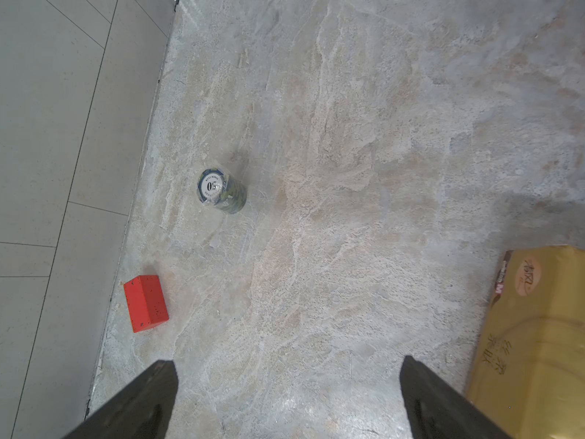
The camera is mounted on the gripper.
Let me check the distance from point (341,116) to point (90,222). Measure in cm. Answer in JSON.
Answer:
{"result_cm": 36.3}
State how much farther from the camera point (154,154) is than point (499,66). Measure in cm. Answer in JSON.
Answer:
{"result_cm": 11.5}
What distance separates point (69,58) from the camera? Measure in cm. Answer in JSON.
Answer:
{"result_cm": 31.1}
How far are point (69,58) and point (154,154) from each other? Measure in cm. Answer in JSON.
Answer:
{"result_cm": 13.6}
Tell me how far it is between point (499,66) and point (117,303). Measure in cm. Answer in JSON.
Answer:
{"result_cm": 50.7}
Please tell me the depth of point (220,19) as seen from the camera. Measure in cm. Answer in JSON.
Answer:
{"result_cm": 35.2}
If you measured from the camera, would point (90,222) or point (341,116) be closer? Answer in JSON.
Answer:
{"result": "point (341,116)"}
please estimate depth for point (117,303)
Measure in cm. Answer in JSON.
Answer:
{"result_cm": 33.0}
